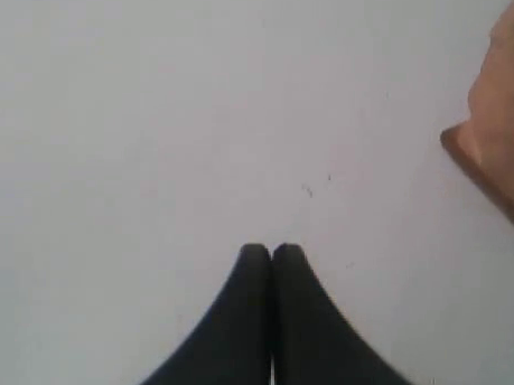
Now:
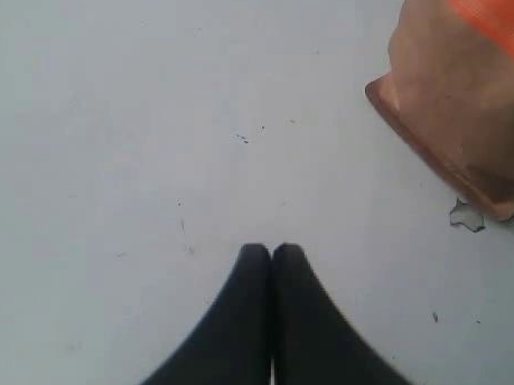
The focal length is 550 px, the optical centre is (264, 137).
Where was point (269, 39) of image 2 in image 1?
[339, 82]
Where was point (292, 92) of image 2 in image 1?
[364, 140]
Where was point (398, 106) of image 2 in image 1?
[479, 160]
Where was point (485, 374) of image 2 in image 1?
out of view
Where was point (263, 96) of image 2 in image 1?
[334, 145]
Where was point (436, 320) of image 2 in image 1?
out of view
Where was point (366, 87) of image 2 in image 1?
[442, 134]
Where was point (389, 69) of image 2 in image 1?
[468, 117]
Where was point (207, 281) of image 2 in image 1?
hidden
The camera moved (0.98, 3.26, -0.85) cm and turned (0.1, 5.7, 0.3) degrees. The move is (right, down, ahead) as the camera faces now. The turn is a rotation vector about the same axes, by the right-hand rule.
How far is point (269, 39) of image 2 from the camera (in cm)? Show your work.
Same point in image 1: (339, 82)
Lens distortion: small
Without the rotation = (339, 82) rotated by (-0.1, -5.7, -0.3) degrees = (284, 83)
Disparity in y = 83 - 39 = 44 px
Pixels from centre = 83 - 137 = -54 px
Depth = (focal length × move down - pixels from centre × move ahead) / disparity = (550 × 3.26 - (-54) × (-0.85)) / 44 = (1793 - 45.9) / 44 = 1747.1 / 44 = 39.7 cm
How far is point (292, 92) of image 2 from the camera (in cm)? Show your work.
Same point in image 1: (364, 140)
Lens distortion: small
Without the rotation = (364, 140) rotated by (-0.1, -5.7, -0.3) degrees = (308, 141)
Disparity in y = 141 - 92 = 49 px
Pixels from centre = 141 - 137 = 4 px
Depth = (focal length × move down - pixels from centre × move ahead) / disparity = (550 × 3.26 - 4 × (-0.85)) / 49 = (1793 - (-3.4)) / 49 = 1796.4 / 49 = 36.7 cm
